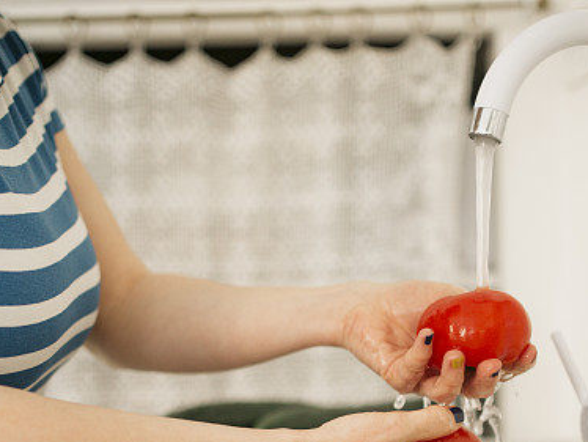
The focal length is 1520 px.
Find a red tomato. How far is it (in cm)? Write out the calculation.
Location: (478, 327)
Opposite edges: (417, 326), (530, 327)
Apparent size = √((530 − 417)² + (327 − 326)²) = 113 px
Real size ≈ 7.8 cm
Distance = focal length × real size / apparent size = 1520 × 7.8 / 113 = 104.9 cm
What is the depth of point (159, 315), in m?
1.27
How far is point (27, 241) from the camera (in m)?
1.01
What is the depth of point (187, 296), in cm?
127.4
